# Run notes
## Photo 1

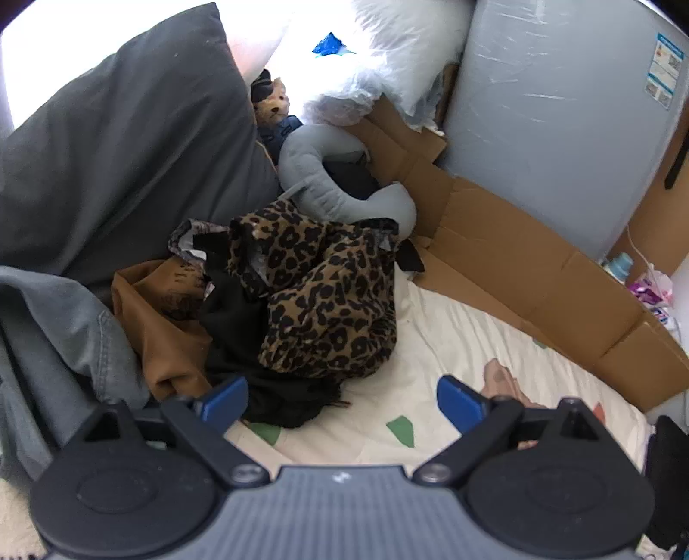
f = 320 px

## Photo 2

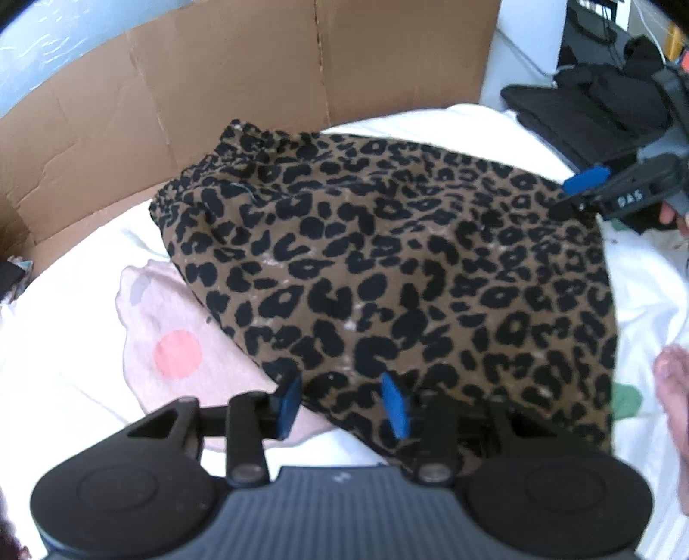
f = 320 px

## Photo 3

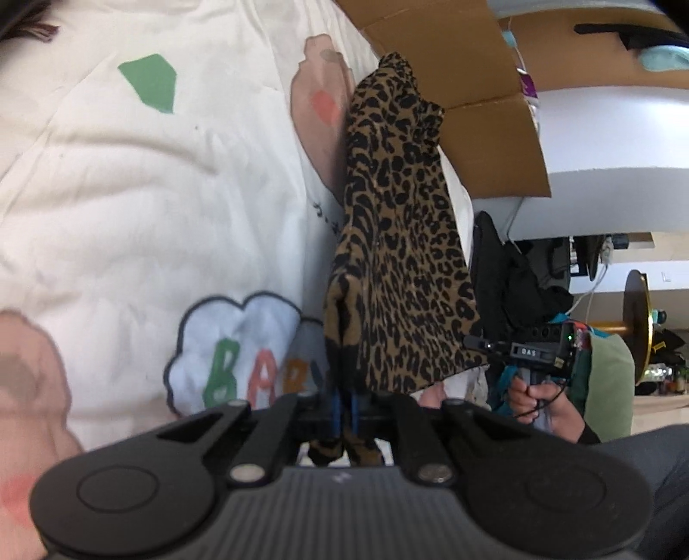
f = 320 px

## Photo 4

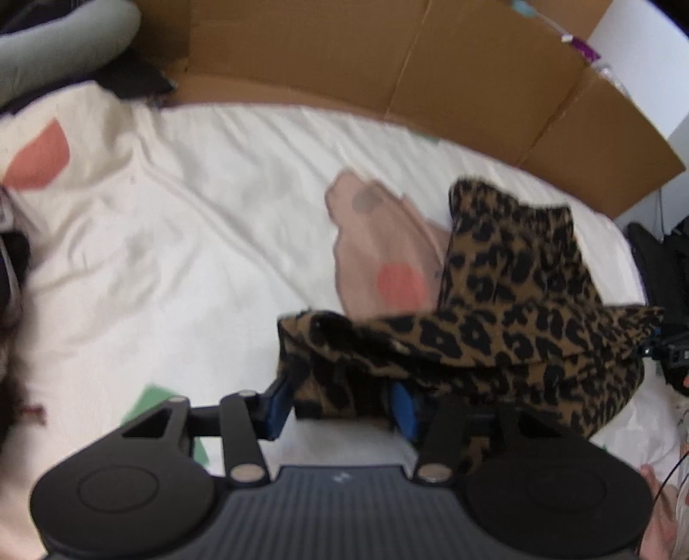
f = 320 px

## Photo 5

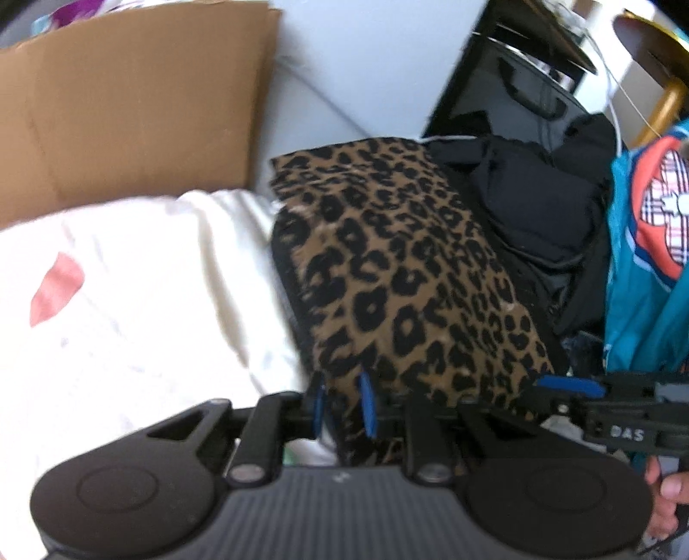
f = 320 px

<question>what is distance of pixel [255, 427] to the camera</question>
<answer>7.6 cm</answer>
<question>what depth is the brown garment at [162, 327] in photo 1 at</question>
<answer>33.2 cm</answer>
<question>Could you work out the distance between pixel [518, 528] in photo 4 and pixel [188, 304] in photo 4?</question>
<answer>20.0 cm</answer>
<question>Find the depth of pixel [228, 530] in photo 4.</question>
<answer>4.0 cm</answer>
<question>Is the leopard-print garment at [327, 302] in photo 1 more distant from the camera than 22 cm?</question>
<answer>yes</answer>
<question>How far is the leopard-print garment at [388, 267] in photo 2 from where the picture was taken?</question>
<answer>18.1 cm</answer>
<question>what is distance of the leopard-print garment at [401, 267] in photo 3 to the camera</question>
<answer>31.7 cm</answer>
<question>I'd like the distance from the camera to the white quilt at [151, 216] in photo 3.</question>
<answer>13.3 cm</answer>
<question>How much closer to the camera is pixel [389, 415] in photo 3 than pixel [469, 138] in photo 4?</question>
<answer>31.2 cm</answer>
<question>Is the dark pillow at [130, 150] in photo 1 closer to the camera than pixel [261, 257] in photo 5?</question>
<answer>no</answer>
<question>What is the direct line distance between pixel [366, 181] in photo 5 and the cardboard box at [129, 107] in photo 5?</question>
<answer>22.3 cm</answer>
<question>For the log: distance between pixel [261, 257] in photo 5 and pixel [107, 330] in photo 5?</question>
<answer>13.6 cm</answer>
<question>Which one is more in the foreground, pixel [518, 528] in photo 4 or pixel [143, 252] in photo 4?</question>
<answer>pixel [518, 528] in photo 4</answer>
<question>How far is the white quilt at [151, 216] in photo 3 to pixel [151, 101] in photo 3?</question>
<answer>7.1 cm</answer>
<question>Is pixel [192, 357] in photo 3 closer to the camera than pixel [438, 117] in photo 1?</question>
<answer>yes</answer>
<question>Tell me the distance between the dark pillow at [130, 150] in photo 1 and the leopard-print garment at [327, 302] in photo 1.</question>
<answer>33.3 cm</answer>
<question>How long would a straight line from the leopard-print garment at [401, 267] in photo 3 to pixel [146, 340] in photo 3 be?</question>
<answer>24.9 cm</answer>
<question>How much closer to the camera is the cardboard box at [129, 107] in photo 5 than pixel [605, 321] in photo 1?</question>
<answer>31.6 cm</answer>
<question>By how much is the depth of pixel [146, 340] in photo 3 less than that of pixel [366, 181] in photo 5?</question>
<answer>12.0 cm</answer>
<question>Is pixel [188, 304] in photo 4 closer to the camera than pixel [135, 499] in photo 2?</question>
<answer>no</answer>
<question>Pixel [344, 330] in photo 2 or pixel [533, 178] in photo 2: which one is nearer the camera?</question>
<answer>pixel [344, 330] in photo 2</answer>
